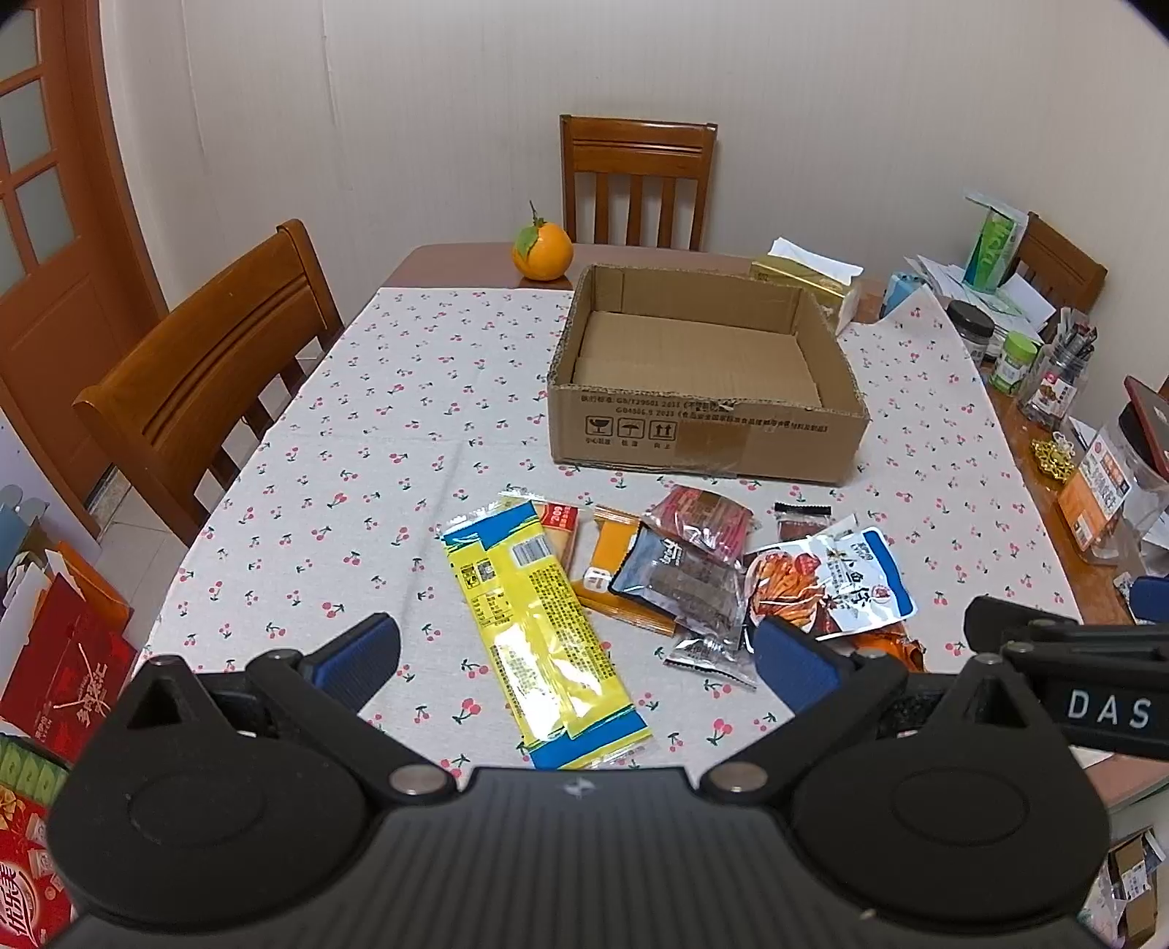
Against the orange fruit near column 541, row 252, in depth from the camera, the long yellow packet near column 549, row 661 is closer.
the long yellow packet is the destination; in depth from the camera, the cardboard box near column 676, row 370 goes closer
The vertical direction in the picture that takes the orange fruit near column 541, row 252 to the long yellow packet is down.
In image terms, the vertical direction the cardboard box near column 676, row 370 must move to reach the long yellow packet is down.
